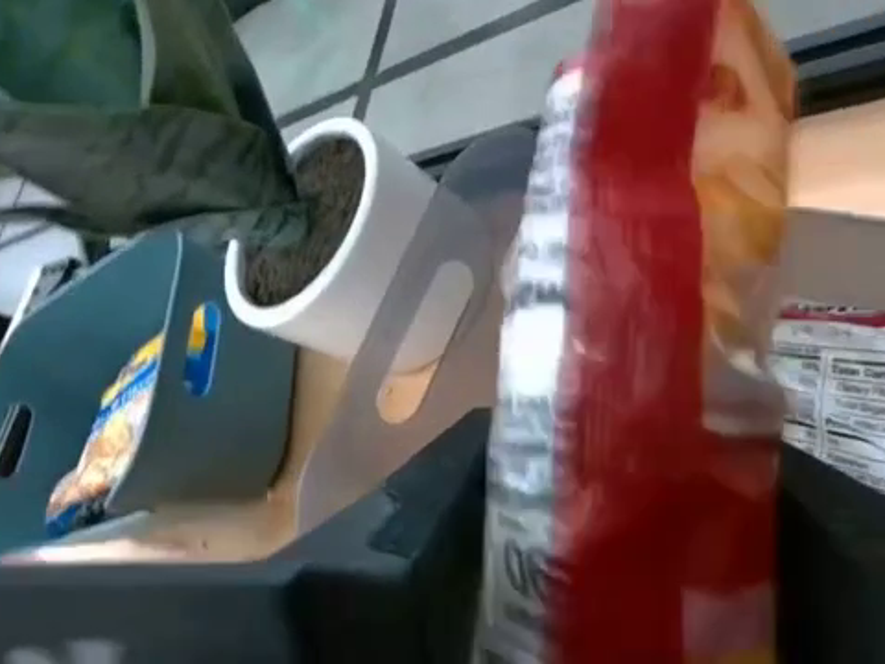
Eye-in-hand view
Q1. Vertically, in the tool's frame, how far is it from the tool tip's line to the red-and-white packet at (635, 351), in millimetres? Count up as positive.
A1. +30

